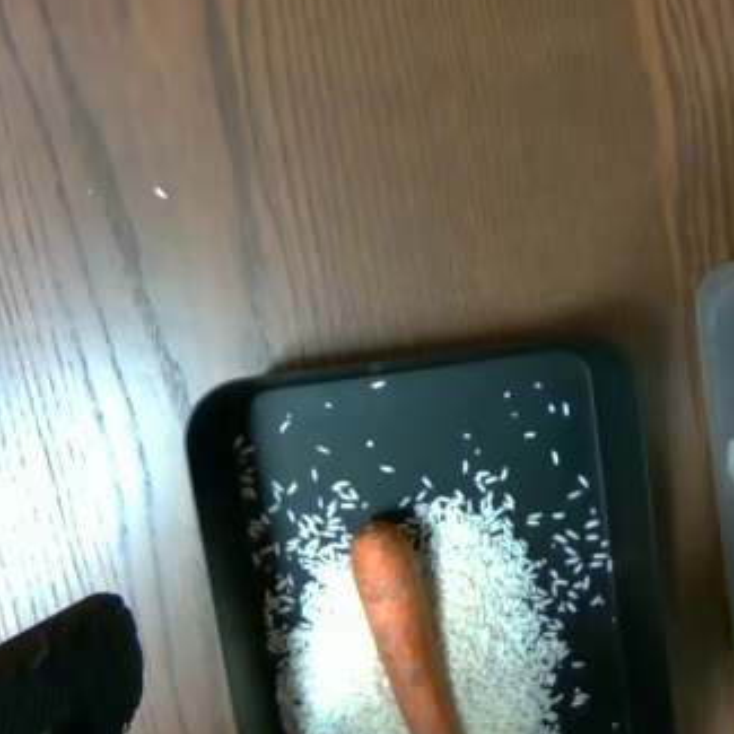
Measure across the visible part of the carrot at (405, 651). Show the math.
Real size ≈ 2.4 cm
Endpoints: (382, 659), (434, 643)
Size in the image = √((434 - 382)² + (659 - 643)²) = 54 px
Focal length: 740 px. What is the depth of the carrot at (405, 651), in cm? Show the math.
Distance from the camera = focal length · real size / size in the image = 740 · 2.4 / 54 = 32.9 cm
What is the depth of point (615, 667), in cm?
36.1
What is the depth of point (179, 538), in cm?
33.3
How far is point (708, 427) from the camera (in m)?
0.358
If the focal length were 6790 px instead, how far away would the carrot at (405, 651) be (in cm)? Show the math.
Distance from the camera = focal length · real size / size in the image = 6790 · 2.4 / 54 = 301.8 cm
